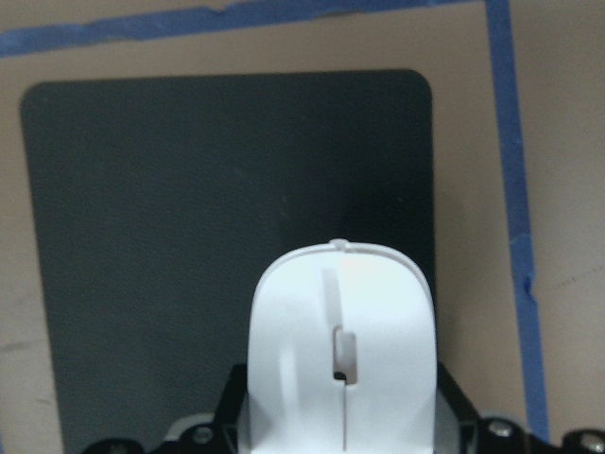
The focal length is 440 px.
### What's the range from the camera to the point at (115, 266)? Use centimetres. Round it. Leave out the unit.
19

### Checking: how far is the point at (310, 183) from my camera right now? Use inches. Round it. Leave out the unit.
7

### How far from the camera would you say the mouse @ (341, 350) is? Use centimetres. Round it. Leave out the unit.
13

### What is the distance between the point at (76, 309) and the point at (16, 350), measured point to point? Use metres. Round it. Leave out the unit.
0.03

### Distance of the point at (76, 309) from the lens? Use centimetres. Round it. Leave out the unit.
19

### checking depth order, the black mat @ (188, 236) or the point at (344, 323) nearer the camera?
point at (344, 323)

